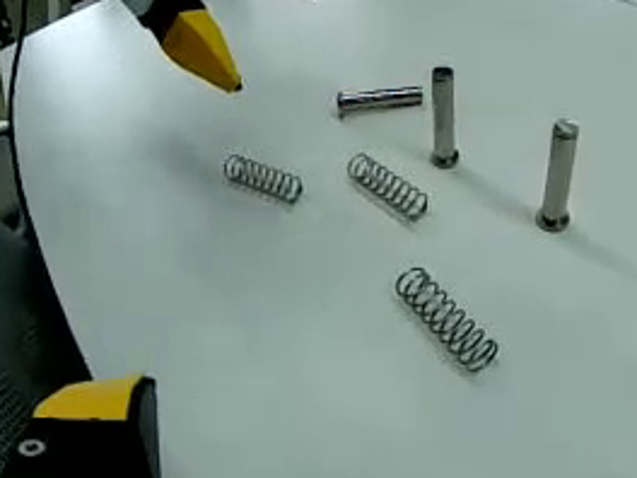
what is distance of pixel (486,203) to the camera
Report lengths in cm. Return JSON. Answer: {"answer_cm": 25.5}
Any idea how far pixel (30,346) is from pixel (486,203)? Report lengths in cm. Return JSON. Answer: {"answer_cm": 26.8}
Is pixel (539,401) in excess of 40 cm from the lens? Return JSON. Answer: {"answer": false}
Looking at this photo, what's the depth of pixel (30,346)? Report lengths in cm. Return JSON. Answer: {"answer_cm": 25.6}
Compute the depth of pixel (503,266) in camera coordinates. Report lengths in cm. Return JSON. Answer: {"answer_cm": 22.4}
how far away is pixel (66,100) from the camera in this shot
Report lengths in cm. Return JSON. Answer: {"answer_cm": 44.9}
